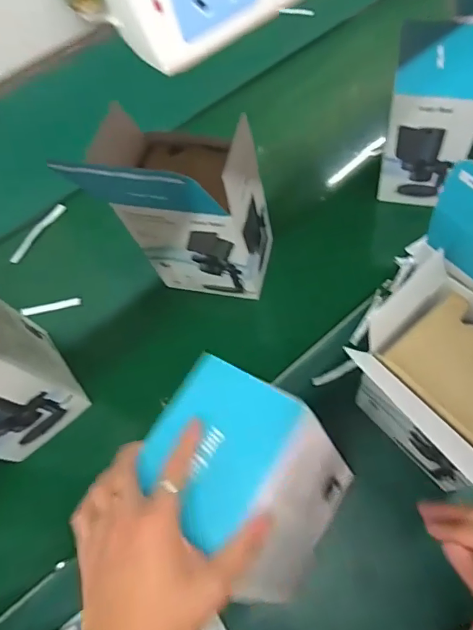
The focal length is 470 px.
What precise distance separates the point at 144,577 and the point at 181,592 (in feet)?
0.084

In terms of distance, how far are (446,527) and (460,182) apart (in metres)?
0.299

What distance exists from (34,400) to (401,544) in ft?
1.589

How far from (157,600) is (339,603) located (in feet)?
1.156

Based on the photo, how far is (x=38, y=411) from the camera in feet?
2.142

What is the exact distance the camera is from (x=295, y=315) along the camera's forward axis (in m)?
0.838

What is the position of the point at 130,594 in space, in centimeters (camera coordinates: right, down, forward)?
(-6.5, 17.5, 33.6)

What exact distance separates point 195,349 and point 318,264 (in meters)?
0.271

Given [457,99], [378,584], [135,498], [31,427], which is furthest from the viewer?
[31,427]

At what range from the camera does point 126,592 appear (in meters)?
0.338

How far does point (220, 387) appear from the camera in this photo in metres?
0.437

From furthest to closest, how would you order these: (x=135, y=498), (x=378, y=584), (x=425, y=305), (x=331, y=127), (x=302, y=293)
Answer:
(x=331, y=127) > (x=302, y=293) > (x=378, y=584) > (x=425, y=305) > (x=135, y=498)

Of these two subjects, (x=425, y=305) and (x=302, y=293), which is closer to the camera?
(x=425, y=305)

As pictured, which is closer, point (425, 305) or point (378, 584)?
point (425, 305)

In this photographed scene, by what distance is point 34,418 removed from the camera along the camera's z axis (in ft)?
2.154

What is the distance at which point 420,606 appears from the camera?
0.580 metres

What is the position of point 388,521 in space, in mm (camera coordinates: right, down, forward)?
(193, 254, 605)

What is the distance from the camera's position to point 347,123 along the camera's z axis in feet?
5.672

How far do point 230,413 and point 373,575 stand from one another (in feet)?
1.116

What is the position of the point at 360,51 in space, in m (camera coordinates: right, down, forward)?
(0.428, -0.911, 1.475)

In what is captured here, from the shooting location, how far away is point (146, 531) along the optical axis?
35.3 cm

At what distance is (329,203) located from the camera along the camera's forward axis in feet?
2.543

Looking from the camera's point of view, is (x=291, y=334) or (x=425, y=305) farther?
(x=291, y=334)
